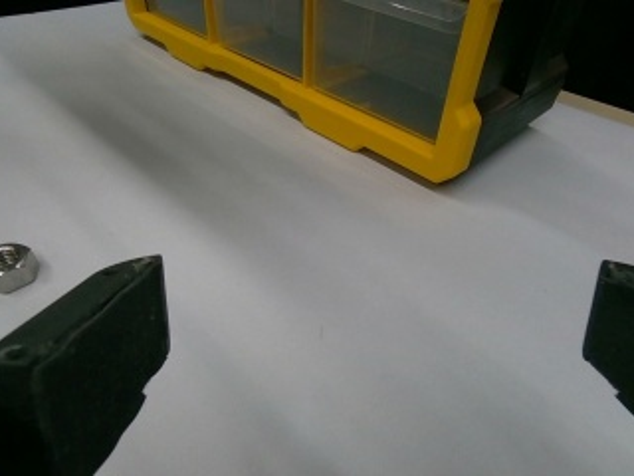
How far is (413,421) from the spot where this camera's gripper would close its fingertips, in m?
0.082

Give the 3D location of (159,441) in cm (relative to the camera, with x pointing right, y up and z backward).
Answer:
(-5.5, -7.1, -15.3)

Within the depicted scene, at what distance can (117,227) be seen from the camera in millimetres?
237

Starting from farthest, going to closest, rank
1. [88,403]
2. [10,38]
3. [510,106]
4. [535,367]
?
[10,38]
[510,106]
[535,367]
[88,403]

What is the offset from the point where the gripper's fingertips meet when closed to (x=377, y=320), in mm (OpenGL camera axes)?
(15, -31, -82)

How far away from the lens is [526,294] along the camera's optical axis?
208mm

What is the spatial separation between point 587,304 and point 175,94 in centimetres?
33.2

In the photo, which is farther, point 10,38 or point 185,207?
point 10,38

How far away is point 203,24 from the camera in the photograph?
387 millimetres

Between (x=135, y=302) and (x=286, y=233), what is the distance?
0.166 metres

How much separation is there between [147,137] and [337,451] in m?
0.249

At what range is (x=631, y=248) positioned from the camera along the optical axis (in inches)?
9.22

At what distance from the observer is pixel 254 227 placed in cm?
24.0

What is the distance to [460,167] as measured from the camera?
249 millimetres

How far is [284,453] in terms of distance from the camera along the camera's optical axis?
0.150 m

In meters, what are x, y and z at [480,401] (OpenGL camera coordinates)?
(0.064, -0.064, -0.166)

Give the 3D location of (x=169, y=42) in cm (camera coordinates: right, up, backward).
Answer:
(-14.0, 18.6, -41.3)

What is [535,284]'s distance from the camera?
0.697 feet

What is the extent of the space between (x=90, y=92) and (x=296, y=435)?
33.4 centimetres

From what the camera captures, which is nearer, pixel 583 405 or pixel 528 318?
pixel 583 405

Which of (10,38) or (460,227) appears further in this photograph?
(10,38)

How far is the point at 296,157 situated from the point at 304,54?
2.94 inches

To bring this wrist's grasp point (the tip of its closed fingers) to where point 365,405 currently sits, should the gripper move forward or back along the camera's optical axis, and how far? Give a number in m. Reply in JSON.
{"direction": "forward", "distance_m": 0.052}

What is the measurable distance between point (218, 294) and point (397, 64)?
0.170 m

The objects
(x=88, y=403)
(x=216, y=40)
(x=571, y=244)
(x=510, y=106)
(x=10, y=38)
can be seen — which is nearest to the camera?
(x=88, y=403)

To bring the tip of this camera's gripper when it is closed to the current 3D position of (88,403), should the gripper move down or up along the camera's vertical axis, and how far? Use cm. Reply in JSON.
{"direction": "down", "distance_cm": 1.7}

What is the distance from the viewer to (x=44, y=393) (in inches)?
2.10
